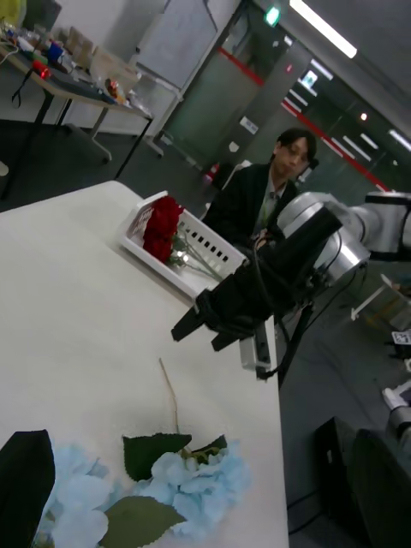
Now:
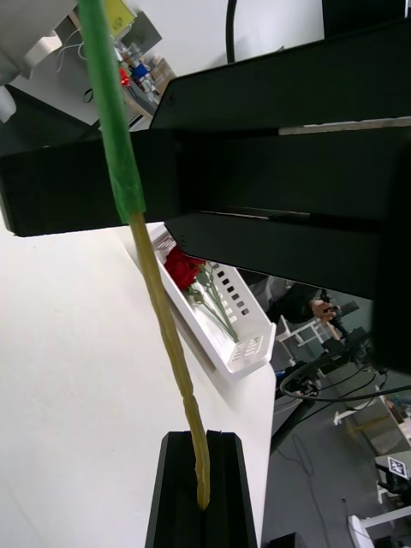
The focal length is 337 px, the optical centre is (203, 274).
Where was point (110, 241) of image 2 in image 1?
[92, 245]
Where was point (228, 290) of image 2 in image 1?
[205, 246]
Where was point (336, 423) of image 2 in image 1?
[353, 318]
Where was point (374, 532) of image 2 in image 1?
[407, 394]
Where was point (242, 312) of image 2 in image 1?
[223, 260]
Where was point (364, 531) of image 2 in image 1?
[398, 397]
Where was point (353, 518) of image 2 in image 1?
[386, 390]
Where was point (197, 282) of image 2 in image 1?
[174, 251]
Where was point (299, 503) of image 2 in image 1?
[334, 394]
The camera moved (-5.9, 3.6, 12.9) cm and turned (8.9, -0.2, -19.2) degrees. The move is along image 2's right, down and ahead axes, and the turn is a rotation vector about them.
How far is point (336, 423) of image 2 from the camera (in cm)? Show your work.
Match in image 1: (353, 318)
Lens distortion: small
Corrected for the turn = (353, 318) rotated by (-8.9, 0.2, 19.2) degrees = (328, 422)
Parallax in x = 328 - 336 = -8 px, too small to triangulate
Estimated depth ~ 468.3 cm
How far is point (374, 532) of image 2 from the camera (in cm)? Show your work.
Match in image 1: (407, 394)
Lens distortion: too large to triangulate
Estimated depth ~ 328.6 cm
